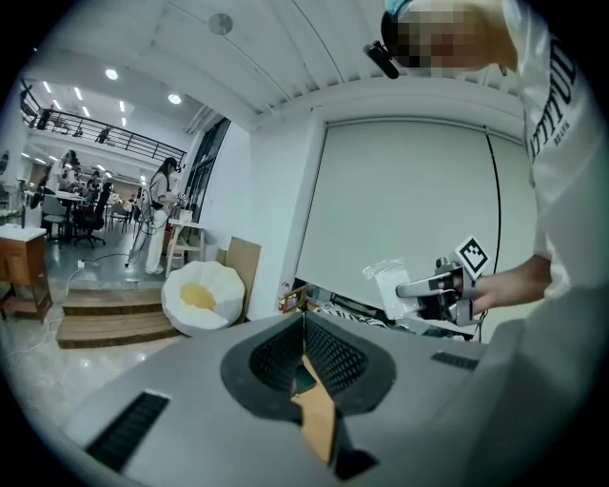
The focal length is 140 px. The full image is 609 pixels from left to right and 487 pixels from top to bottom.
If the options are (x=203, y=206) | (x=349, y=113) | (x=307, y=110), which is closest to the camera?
(x=349, y=113)

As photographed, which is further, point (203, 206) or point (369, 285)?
point (203, 206)

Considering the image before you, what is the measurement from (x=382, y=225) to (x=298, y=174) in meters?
0.93

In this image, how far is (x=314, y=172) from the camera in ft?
4.77

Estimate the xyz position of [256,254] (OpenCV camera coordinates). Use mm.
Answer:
(-541, 134, 1570)

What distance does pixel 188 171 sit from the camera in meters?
4.50

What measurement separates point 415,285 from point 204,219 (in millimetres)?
3188

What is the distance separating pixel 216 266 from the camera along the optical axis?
1.61 metres

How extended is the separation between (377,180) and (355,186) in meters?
0.21

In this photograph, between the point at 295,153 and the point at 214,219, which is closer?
the point at 295,153

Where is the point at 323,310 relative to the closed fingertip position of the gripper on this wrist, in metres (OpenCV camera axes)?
(0.118, 0.407, 0.801)

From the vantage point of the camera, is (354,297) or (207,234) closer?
(354,297)

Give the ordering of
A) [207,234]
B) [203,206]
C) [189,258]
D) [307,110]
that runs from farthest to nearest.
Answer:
[203,206]
[207,234]
[189,258]
[307,110]

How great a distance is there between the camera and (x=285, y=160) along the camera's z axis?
1474 mm

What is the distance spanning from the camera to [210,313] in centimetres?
117.4

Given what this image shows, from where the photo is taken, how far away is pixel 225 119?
12.109ft

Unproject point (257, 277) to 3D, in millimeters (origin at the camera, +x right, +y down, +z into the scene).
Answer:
(-526, 389, 1539)

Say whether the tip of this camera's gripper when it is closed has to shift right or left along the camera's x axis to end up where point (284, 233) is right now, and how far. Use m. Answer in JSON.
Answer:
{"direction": "left", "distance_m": 0.196}

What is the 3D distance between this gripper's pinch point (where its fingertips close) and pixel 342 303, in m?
1.88

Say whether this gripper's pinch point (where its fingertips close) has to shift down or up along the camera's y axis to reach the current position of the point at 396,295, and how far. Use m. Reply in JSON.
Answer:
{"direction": "down", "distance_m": 0.048}

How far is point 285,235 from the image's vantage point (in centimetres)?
137.0

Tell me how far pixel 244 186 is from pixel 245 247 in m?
0.87

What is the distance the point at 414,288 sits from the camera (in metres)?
0.21

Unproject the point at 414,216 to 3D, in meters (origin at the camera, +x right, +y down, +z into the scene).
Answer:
(0.890, -0.213, 0.986)

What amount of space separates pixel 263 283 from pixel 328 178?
132.2 centimetres

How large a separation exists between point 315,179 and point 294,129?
2.354 ft

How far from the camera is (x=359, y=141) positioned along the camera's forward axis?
1.26 m
